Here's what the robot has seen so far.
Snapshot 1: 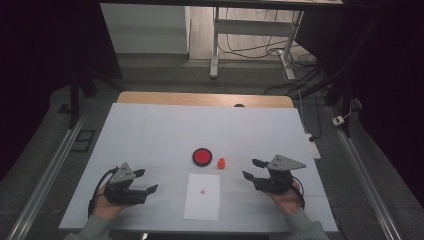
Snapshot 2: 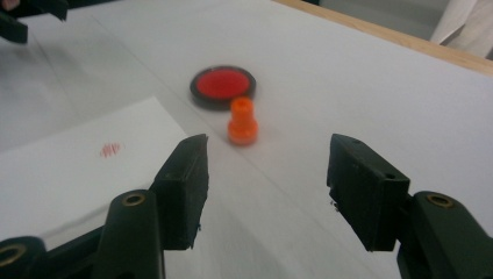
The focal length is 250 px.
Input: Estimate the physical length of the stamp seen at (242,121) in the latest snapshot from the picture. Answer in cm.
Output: 4.1 cm
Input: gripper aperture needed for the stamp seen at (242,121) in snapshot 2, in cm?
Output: 2.2 cm
